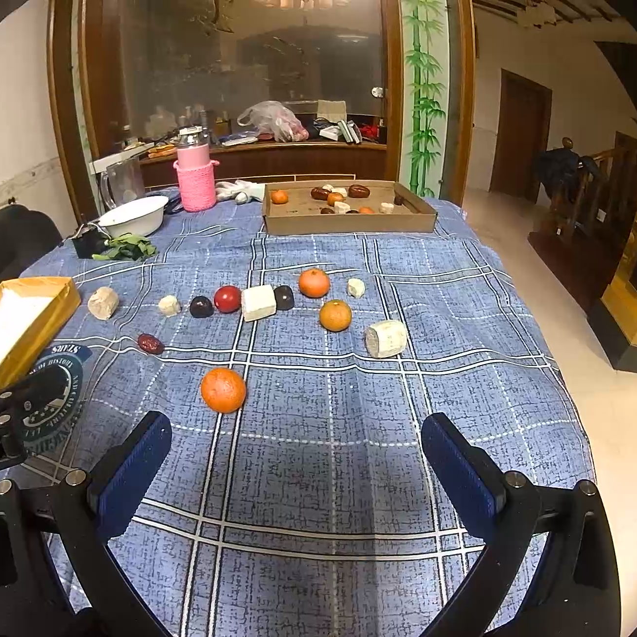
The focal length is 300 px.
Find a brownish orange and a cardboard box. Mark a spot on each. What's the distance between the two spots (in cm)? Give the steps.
Brownish orange: at (223, 390), depth ~ 21.2 cm
Cardboard box: at (300, 217), depth ~ 45.0 cm
Difference in the image plane ~ 22.5 cm
Depth difference = 45.0 - 21.2 = 23.8 cm
Distance = sqrt(difference in the image plane**2 + depth difference**2) = sqrt(22.5**2 + 23.8**2) = 32.8 cm
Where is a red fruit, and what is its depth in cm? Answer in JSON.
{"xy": [229, 295], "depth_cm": 31.4}
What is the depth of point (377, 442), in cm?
20.2
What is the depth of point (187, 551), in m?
0.14
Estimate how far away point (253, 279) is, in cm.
36.5
